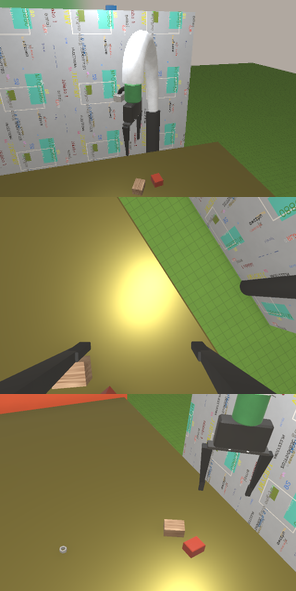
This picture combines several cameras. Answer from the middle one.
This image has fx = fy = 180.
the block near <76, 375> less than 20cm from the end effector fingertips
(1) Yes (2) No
1

